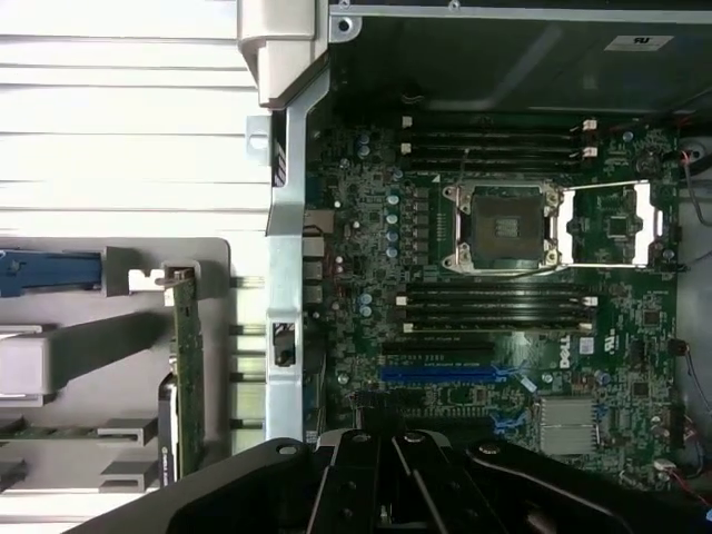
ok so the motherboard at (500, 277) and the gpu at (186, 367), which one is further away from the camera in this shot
Looks like the motherboard.
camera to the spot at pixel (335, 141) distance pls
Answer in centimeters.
About 34.6 centimetres from the camera.
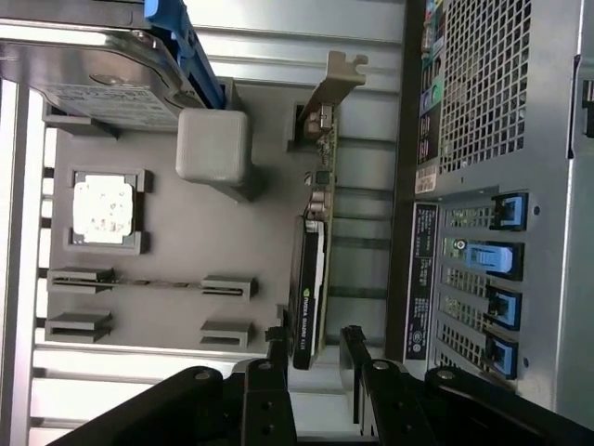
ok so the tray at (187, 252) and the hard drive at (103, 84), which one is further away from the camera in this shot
Looks like the tray.
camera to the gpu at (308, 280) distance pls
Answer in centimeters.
About 21.2 centimetres from the camera.
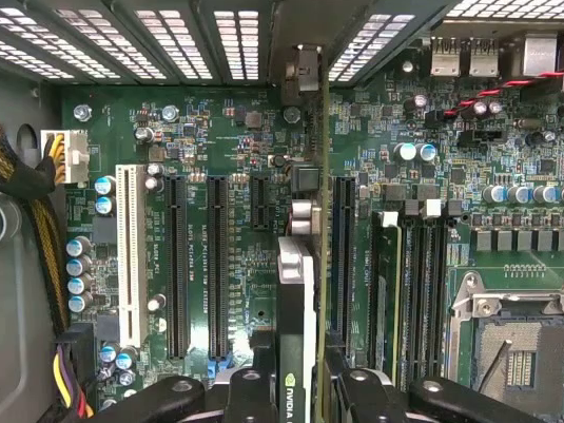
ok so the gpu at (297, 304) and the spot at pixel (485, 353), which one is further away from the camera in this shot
Looks like the spot at pixel (485, 353).
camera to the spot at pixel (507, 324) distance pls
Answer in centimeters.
About 21.5 centimetres from the camera.
